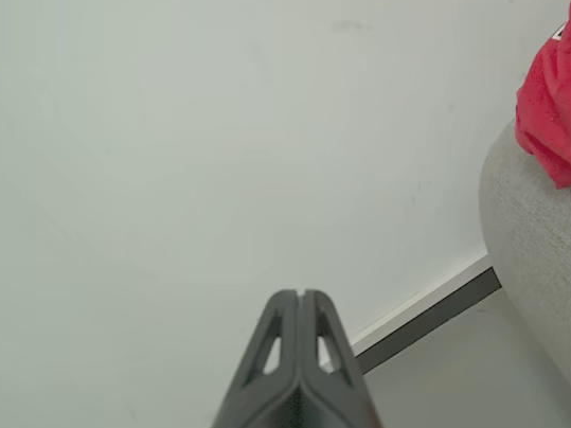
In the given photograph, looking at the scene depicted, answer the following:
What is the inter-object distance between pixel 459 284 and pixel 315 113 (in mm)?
325

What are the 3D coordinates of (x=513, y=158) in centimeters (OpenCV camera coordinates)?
(17.1, -4.2, 39.2)

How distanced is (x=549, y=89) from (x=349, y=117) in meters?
0.38

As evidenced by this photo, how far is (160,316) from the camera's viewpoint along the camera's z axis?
75.9cm

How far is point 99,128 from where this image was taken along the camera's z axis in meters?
0.65

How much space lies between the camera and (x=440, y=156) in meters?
0.68

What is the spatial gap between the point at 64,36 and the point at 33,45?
1.44 inches

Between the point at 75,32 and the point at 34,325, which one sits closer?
the point at 75,32

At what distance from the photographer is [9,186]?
2.203 feet

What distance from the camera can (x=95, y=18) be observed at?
0.60 m

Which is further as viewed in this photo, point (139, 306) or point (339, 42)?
point (139, 306)

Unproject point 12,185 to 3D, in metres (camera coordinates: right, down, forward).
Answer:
(-0.346, -0.034, 0.670)

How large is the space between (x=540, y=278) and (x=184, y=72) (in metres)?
0.46

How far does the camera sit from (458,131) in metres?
0.67

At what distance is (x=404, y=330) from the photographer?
30.84 inches

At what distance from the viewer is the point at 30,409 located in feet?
2.69

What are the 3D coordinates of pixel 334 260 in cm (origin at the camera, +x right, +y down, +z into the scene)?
(6.7, 6.6, 73.5)

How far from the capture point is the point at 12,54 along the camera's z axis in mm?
610

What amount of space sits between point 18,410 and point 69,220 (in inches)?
14.41

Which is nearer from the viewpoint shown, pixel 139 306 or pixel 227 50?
pixel 227 50

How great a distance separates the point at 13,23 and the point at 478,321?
704 millimetres
